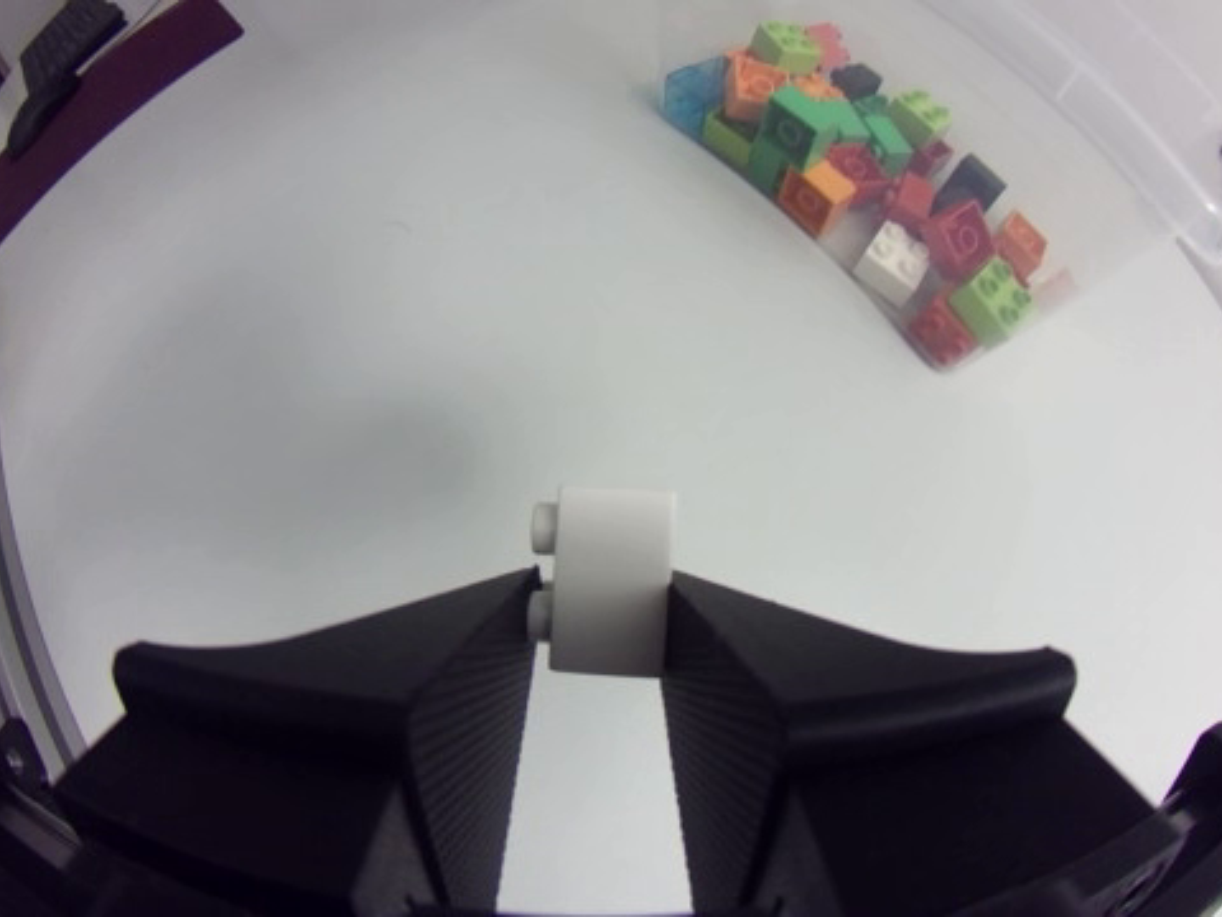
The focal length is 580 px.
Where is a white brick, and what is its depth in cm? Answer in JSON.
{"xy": [607, 584], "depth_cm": 9.0}
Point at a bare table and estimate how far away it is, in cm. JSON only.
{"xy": [322, 332], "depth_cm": 25.5}
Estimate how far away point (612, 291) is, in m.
0.265
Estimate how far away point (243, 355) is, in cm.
25.0
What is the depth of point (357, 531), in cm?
22.4
